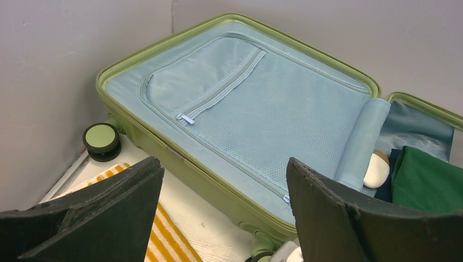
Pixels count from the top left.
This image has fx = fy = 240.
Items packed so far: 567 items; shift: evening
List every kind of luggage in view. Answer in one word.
Suitcase
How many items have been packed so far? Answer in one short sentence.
So far, 567 items have been packed.
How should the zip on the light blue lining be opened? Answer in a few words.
Pull the tab gently along.
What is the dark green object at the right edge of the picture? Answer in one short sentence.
It is a piece of dark green cloth.
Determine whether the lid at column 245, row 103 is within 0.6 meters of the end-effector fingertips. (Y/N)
Y
